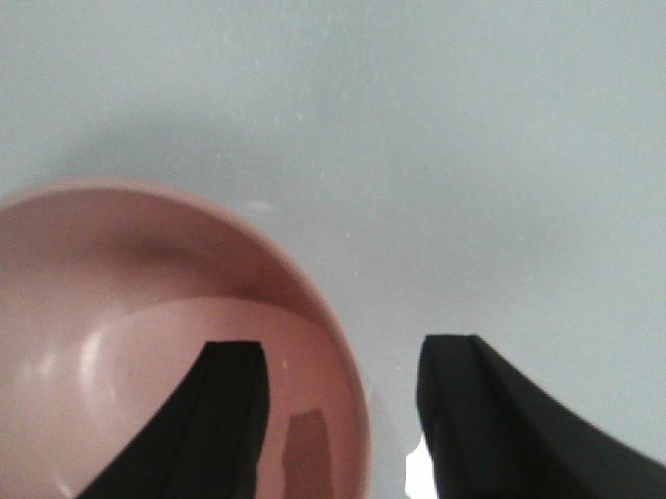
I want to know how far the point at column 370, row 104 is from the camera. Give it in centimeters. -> around 18.3cm
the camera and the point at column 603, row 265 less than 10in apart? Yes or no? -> yes
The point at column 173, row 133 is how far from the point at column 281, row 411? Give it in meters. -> around 0.106m
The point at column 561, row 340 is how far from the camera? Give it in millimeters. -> around 179mm
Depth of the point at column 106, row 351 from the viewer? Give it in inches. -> around 7.1in
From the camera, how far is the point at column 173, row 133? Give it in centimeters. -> around 18.8cm
